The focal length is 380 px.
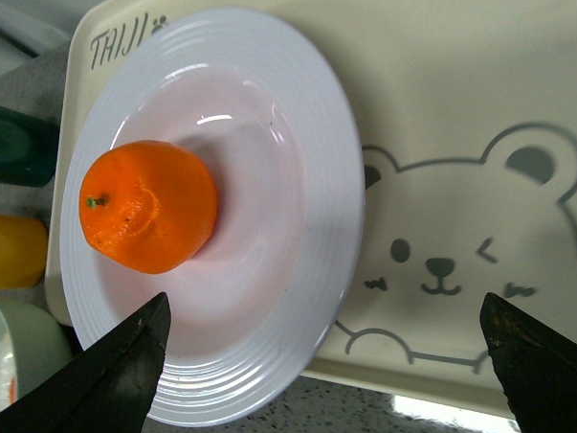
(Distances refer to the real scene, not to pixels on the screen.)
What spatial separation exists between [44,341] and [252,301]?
0.17 metres

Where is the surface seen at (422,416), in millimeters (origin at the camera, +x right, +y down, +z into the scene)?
(57, 85, 160)

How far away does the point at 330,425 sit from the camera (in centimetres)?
18.2

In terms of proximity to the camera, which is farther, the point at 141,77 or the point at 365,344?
the point at 141,77

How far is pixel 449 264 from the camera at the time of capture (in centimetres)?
16.1

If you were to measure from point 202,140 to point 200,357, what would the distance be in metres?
0.13

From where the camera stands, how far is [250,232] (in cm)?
21.8

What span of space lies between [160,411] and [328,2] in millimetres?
235

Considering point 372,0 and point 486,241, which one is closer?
point 486,241

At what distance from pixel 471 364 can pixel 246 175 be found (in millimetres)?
148

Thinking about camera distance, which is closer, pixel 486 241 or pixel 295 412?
pixel 486 241

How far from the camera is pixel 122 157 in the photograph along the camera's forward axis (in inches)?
7.53

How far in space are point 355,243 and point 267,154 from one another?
0.09m

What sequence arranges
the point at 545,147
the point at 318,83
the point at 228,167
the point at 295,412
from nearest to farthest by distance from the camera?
the point at 545,147 < the point at 318,83 < the point at 295,412 < the point at 228,167

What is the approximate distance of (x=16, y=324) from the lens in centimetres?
25.9

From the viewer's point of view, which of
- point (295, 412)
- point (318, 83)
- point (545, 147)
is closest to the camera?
point (545, 147)

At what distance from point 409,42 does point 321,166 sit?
7.5 centimetres

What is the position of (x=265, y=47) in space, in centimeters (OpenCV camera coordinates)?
(-1.2, -8.5, 19.1)

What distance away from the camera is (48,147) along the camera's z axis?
0.35 m

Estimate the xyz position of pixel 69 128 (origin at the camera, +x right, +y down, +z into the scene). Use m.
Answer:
(-0.194, -0.078, 0.334)

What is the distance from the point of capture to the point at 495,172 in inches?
6.12

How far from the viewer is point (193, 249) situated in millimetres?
208

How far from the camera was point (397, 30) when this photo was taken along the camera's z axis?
0.610 feet
